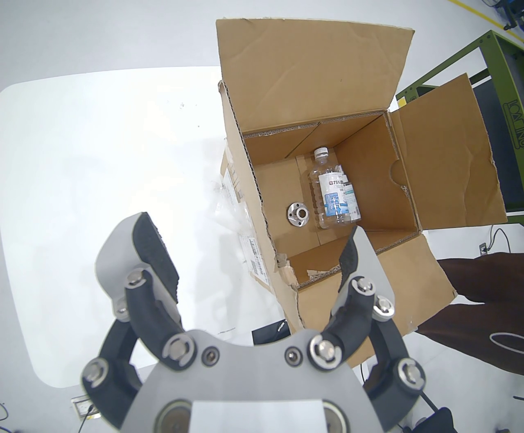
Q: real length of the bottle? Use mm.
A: 180 millimetres
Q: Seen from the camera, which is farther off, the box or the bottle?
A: the bottle
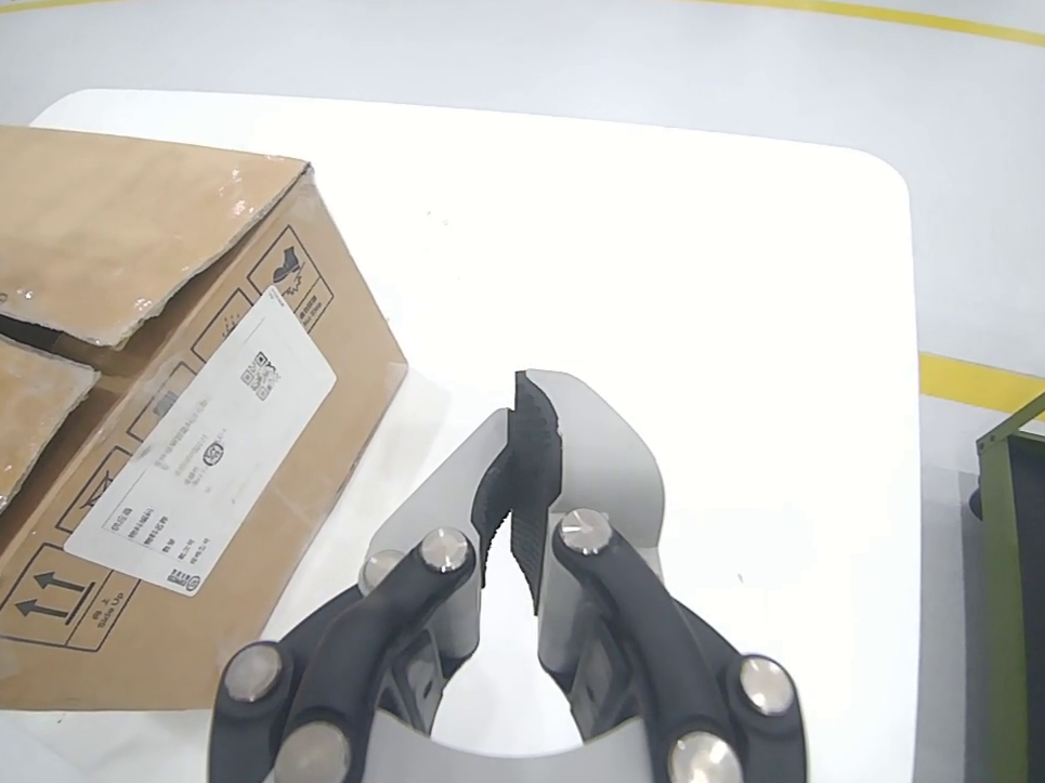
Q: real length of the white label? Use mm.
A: 124 millimetres
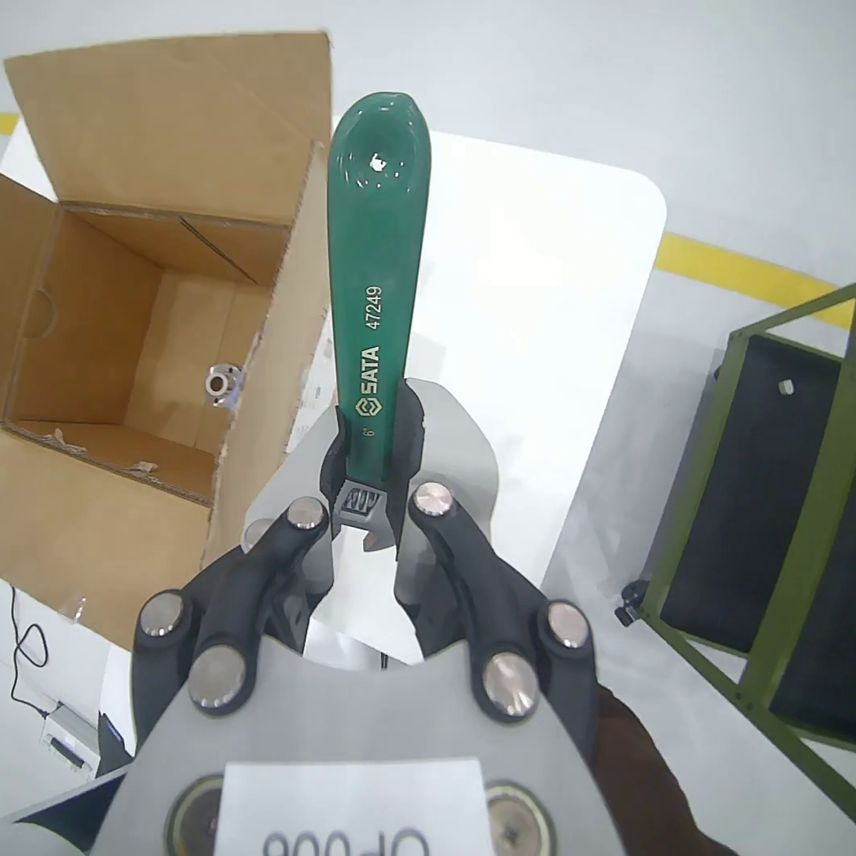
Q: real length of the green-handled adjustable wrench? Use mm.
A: 122 millimetres
